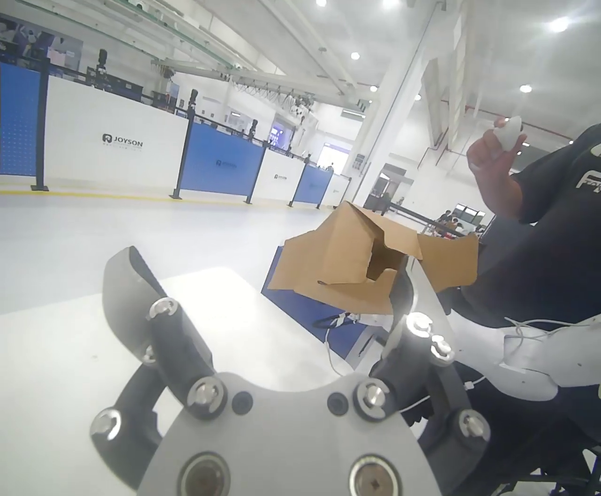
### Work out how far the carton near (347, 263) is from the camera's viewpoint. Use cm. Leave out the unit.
18.9

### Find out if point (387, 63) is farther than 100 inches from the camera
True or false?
True

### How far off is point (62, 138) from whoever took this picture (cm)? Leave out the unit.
208.7

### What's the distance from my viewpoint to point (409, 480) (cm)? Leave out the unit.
4.5

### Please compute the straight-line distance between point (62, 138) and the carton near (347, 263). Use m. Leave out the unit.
3.239

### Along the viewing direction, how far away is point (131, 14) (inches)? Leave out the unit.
166.2

